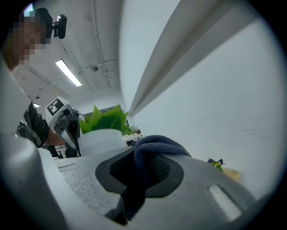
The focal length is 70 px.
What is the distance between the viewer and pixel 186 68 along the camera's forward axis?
12.15 inches

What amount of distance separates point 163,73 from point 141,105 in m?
0.786

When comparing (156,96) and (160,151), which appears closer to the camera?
(160,151)

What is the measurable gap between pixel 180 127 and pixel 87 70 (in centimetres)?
289.4

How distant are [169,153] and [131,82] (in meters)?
0.955

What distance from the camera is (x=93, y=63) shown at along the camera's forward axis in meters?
1.531

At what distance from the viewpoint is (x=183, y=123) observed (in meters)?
0.459

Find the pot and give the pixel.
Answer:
(100, 139)

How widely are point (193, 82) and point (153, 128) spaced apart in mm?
836

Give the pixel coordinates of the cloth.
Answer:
(155, 146)

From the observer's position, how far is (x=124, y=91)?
5.455ft

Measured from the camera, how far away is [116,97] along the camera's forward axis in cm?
297.7

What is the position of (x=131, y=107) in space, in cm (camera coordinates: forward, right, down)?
(149.1, -25.8, -14.3)

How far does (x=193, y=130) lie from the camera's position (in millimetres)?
383

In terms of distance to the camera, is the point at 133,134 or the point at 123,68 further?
the point at 133,134

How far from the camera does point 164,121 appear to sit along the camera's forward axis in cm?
68.6

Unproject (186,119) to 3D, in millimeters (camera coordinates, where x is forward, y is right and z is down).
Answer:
(420, 302, 36)

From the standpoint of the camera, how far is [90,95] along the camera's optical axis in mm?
2658

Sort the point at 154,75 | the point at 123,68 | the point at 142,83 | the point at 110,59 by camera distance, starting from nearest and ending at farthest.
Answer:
the point at 154,75 → the point at 142,83 → the point at 123,68 → the point at 110,59
